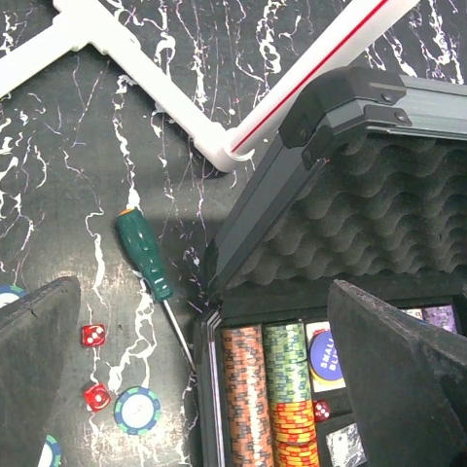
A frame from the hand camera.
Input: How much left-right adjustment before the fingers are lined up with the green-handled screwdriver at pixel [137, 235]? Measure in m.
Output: 0.06 metres to the left.
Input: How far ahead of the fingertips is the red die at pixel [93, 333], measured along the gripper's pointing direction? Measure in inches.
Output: 3 inches.
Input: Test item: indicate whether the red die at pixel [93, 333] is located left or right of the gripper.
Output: Left.
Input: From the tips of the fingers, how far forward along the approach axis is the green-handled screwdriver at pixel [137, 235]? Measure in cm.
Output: 16 centimetres.
